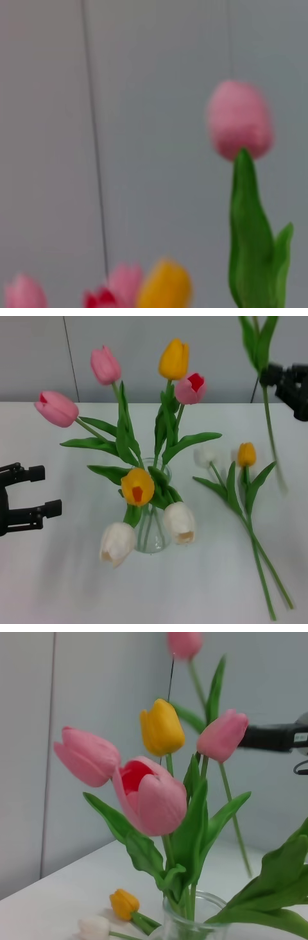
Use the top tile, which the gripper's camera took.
extra depth of the spot at pixel column 111, row 153 over the spot at pixel column 208, row 47 ... 18.9cm
depth at the spot at pixel column 93, row 79 ... 88.3cm
measured depth of the spot at pixel column 297, row 57 ... 59.0cm
